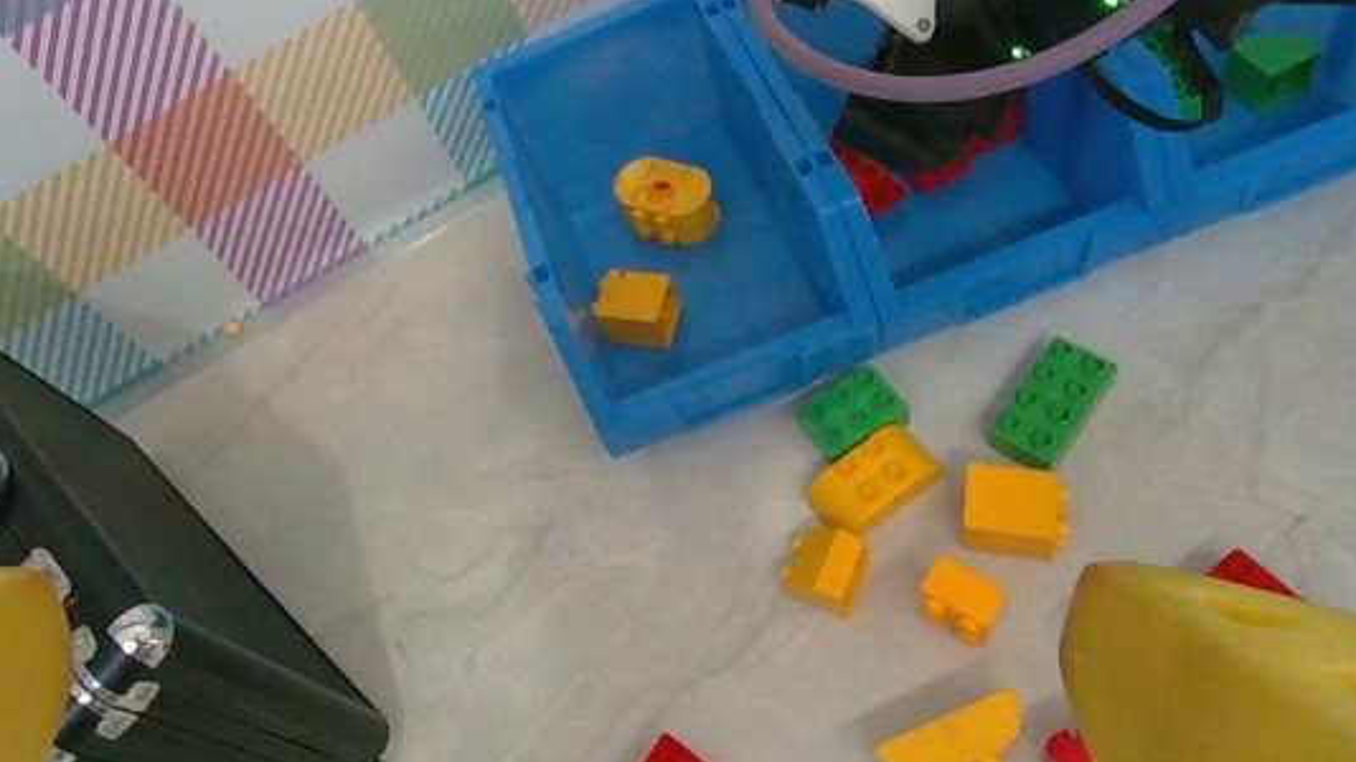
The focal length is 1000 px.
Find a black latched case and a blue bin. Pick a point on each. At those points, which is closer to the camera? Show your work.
Black latched case: at (209, 709), depth ≈ 37.7 cm
Blue bin: at (656, 77), depth ≈ 63.1 cm
Depths: 37.7 < 63.1
Answer: black latched case
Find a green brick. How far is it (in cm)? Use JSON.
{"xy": [1057, 400], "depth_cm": 48.3}
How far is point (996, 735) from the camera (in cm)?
40.1
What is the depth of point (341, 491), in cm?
60.6
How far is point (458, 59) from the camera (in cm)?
66.9
